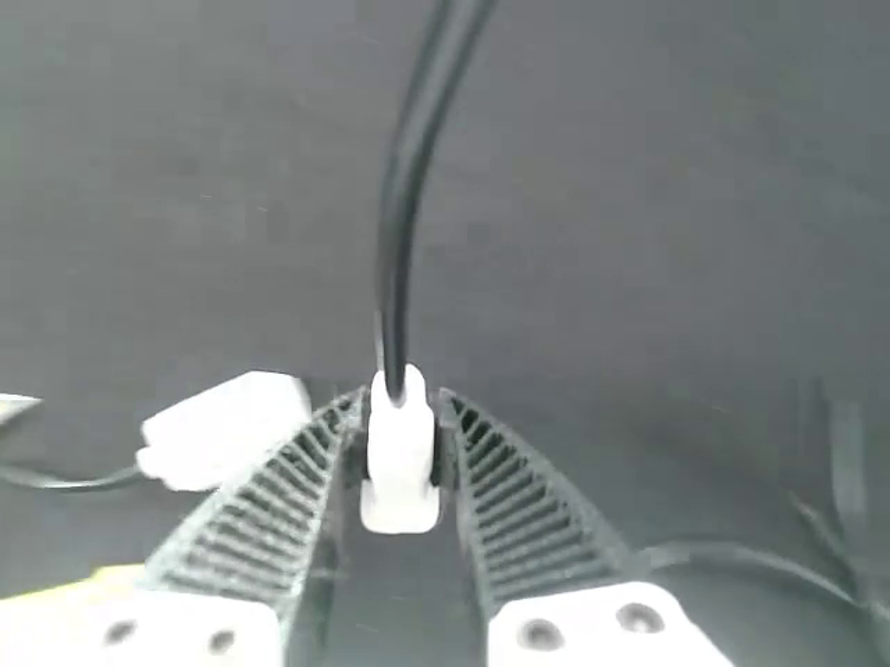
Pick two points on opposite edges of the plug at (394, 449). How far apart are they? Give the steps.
Actual span ≈ 1.3 cm
Opposite edges: (367, 449), (434, 449)
Span in pixels = 434 − 367 = 67 px
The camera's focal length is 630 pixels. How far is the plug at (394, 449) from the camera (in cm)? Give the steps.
Depth = focal length × actual span ÷ span in pixels = 630 × 1.3 ÷ 67 = 12.2 cm
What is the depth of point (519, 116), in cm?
26.8
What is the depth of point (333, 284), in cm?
25.7
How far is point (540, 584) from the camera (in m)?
0.083
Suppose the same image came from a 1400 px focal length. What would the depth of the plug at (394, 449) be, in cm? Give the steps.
Depth = focal length × actual span ÷ span in pixels = 1400 × 1.3 ÷ 67 = 27.2 cm
